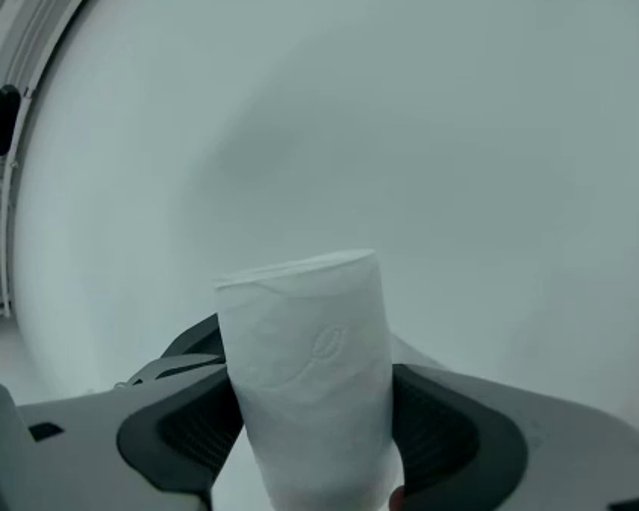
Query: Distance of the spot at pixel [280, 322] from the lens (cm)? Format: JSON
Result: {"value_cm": 7.8}
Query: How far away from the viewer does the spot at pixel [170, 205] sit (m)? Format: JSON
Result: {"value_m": 0.328}
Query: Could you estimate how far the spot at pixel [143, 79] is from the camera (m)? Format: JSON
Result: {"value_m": 0.321}
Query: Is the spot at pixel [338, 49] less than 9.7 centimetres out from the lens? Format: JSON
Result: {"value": false}
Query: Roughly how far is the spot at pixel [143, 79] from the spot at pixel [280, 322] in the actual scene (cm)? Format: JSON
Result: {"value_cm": 57.0}
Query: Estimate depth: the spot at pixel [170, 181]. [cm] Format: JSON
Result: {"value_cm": 32.3}
